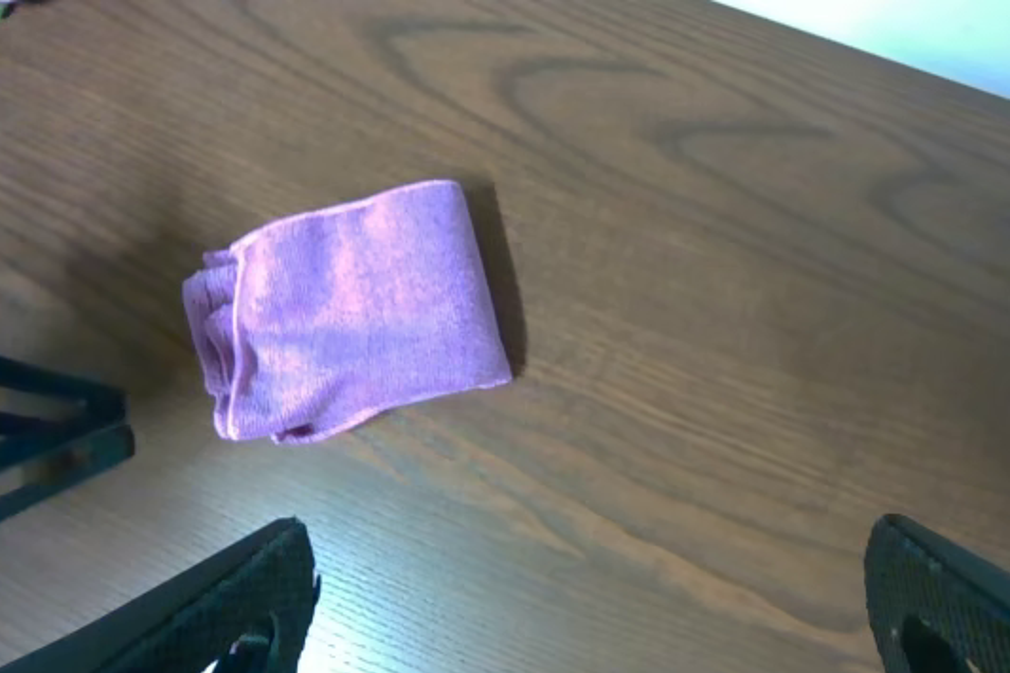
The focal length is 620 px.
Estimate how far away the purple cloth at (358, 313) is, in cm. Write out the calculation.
Real size ≈ 16.2 cm
Opposite edges: (200, 356), (484, 280)
Size in pixels = √((484 − 200)² + (356 − 280)²) = 294 px
Depth = focal length × real size / size in pixels = 620 × 16.2 / 294 = 34.2 cm
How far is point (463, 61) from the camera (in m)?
0.392
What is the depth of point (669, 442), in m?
0.335
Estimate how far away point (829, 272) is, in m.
0.357
